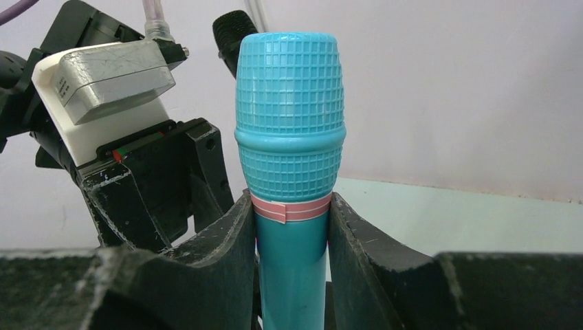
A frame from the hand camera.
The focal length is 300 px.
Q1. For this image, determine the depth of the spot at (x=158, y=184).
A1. approximately 7.5 in

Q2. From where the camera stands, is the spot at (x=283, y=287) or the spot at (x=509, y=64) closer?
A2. the spot at (x=283, y=287)

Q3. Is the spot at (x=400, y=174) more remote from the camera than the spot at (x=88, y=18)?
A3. yes

